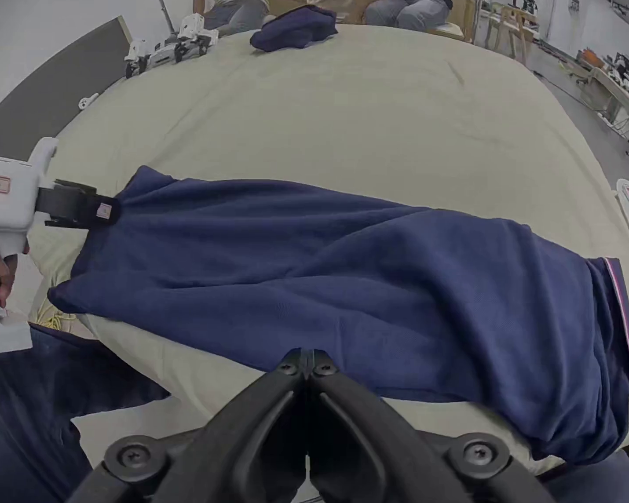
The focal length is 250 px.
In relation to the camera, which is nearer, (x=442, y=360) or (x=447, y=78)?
(x=442, y=360)

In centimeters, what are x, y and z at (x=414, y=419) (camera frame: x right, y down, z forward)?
(7.5, 12.5, 15.1)

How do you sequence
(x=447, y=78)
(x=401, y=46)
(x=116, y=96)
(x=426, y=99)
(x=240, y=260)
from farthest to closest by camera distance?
(x=116, y=96) > (x=401, y=46) > (x=447, y=78) > (x=426, y=99) > (x=240, y=260)

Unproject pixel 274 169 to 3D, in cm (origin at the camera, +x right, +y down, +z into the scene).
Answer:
(-4.8, -9.8, 28.6)

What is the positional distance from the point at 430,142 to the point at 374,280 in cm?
22.0

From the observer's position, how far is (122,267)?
23.4 cm

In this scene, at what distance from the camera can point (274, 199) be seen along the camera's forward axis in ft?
0.81

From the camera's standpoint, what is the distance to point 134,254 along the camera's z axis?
0.24m

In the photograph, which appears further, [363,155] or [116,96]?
[116,96]

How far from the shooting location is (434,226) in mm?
195

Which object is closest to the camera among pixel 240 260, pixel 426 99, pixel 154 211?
pixel 240 260

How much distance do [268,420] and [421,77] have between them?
1.893 feet

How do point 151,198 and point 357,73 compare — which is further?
point 357,73

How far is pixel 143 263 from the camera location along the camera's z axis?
0.23 m

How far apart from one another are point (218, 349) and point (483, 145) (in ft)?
1.34

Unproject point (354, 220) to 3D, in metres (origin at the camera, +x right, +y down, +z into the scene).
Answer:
(0.035, -0.027, 0.219)

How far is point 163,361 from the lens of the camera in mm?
190

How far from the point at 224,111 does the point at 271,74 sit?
0.17 meters

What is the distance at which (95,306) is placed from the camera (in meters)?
0.21

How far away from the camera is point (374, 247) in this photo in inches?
7.88

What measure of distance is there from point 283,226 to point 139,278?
165mm

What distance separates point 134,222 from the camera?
0.26 m

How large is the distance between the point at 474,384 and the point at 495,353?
0.093ft
